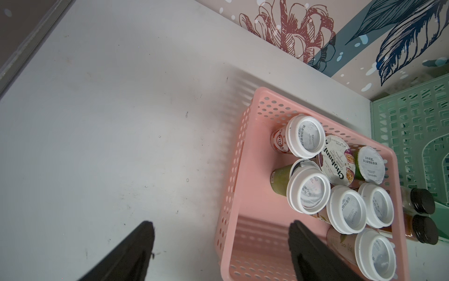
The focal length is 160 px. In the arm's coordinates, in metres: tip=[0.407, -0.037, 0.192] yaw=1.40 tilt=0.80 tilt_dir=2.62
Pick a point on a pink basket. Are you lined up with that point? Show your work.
Pink basket: at (255, 195)
Where the gripper would land, going straight down: (186, 199)
Offset right in the image ≈ 0.127 m
Offset up in the image ≈ 0.004 m
Image right, in the arm's axes = (cos(yaw), sin(yaw)) = (cos(1.40), sin(1.40)) = (0.170, 0.985)
Image up, in the arm's axes = (-sin(yaw), cos(yaw)) = (-0.985, 0.170)
Move = offset right × image right + offset up × image up = 0.127 × (0.170, 0.985) + 0.004 × (-0.985, 0.170) = (0.018, 0.126) m
New position = tip + move = (0.407, -0.037) + (0.018, 0.126) = (0.425, 0.089) m
Length of the move = √(0.018² + 0.126²) = 0.127 m
Lined up (within 0.02 m)? 0.127 ≥ 0.02, so no
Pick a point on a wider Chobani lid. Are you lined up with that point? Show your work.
Wider Chobani lid: at (336, 160)
Where the gripper would land, going straight down: (186, 199)
Offset right in the image ≈ 0.279 m
Offset up in the image ≈ 0.063 m
Image right, in the arm's axes = (cos(yaw), sin(yaw)) = (cos(1.40), sin(1.40)) = (0.170, 0.985)
Image up, in the arm's axes = (-sin(yaw), cos(yaw)) = (-0.985, 0.170)
Move = offset right × image right + offset up × image up = 0.279 × (0.170, 0.985) + 0.063 × (-0.985, 0.170) = (-0.015, 0.286) m
New position = tip + move = (0.407, -0.037) + (-0.015, 0.286) = (0.392, 0.249) m
Length of the move = √((-0.015)² + 0.286²) = 0.286 m
Lined up (within 0.02 m)? 0.286 ≥ 0.02, so no
